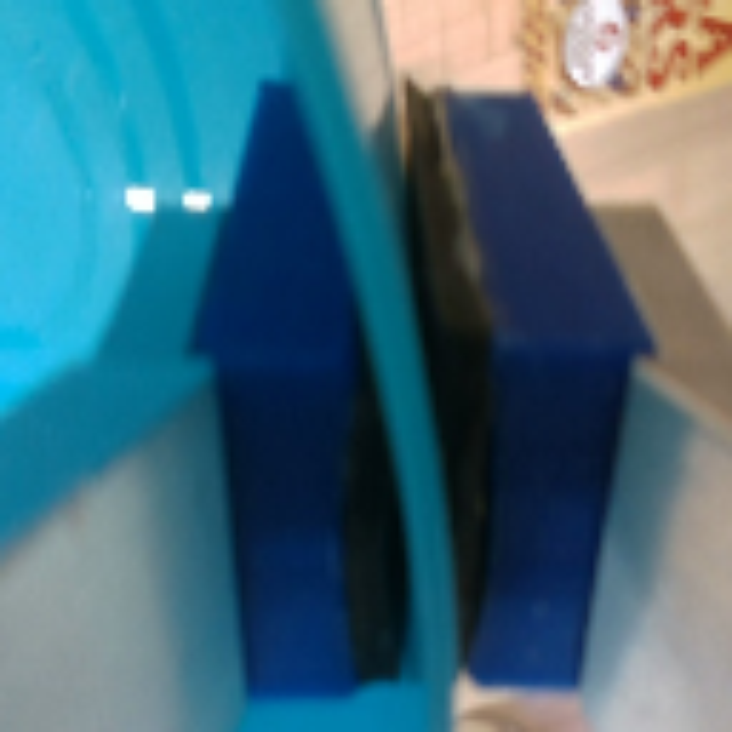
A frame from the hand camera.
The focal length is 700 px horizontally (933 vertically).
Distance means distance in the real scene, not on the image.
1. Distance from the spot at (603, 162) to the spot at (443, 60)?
11 centimetres
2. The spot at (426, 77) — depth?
39 centimetres
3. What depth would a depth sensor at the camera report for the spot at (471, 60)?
39 centimetres
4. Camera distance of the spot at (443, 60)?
39 centimetres
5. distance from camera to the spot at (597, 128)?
42 centimetres
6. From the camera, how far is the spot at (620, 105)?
41 centimetres
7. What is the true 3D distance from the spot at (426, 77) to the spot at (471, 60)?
3 centimetres
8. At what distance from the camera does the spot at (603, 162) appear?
43 centimetres
